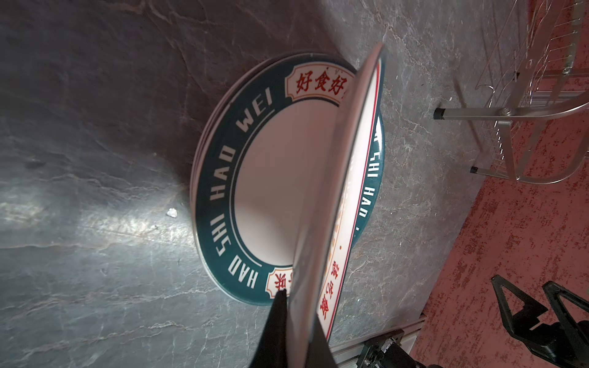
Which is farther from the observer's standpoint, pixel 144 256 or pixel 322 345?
pixel 144 256

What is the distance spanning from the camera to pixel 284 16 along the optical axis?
146 millimetres

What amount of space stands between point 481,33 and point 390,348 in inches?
23.20

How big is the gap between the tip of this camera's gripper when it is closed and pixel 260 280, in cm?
7.2

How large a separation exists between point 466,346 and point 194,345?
80.5cm

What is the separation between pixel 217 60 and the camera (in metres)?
0.130

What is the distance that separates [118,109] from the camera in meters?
0.110

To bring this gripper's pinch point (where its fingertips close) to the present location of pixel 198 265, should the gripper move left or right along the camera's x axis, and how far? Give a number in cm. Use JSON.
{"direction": "left", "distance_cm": 7.3}

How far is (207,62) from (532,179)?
0.643 meters

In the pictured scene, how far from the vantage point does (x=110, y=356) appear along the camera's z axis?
14.2 cm

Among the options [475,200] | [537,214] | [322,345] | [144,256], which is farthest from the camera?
[475,200]

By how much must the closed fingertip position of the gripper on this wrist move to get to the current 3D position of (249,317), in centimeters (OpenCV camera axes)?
(-4.3, 7.8, 11.5)

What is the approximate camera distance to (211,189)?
0.381 feet

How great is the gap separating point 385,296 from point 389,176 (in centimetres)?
25.9

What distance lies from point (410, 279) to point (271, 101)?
53.1cm

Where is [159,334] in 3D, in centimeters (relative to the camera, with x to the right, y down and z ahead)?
(-10.2, 10.9, 15.9)

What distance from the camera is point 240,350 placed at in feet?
0.706

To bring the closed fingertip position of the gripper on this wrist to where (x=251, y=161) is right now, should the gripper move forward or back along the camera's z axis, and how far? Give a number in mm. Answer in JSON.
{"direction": "forward", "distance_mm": 35}

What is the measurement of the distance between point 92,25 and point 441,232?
66.4 centimetres

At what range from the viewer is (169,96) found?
121mm

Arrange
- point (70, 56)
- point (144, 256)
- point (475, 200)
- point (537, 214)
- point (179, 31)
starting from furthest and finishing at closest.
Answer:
point (475, 200) → point (537, 214) → point (144, 256) → point (179, 31) → point (70, 56)

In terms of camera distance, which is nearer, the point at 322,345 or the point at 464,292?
the point at 322,345

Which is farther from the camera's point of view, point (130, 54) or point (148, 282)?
point (148, 282)

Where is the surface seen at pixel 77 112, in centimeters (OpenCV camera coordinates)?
(-10.5, -3.2, 10.1)

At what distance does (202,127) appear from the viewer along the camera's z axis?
135 millimetres

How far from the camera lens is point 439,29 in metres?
0.265

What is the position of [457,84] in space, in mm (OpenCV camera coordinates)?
(273, -151, 341)
